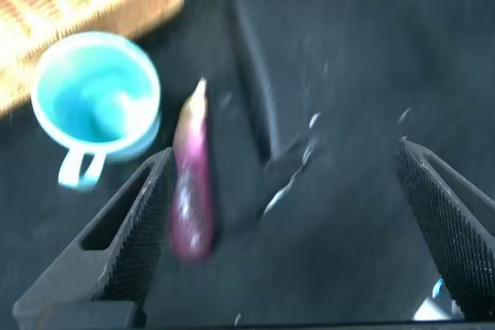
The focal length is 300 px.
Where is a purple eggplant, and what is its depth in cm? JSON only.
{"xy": [191, 210], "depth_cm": 26.5}
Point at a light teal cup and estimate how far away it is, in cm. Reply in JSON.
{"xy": [95, 87], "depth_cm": 26.0}
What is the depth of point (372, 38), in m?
0.393
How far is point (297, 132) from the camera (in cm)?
31.0
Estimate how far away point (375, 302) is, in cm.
35.8
